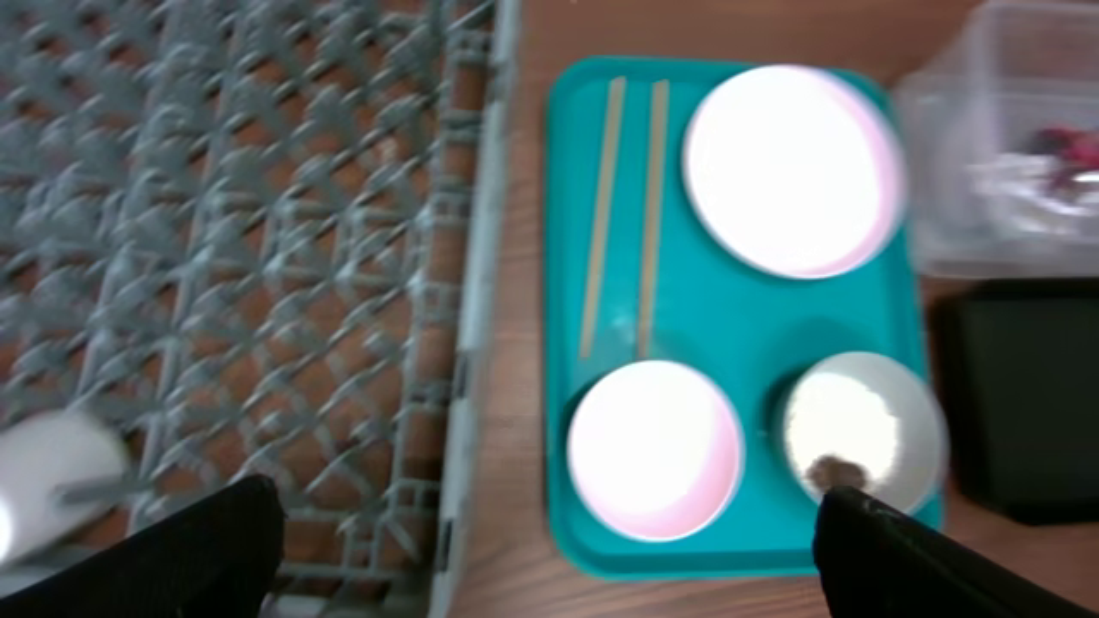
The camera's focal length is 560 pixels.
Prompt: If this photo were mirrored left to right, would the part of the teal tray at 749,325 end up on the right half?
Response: no

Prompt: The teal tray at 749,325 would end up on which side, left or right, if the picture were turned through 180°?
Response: left

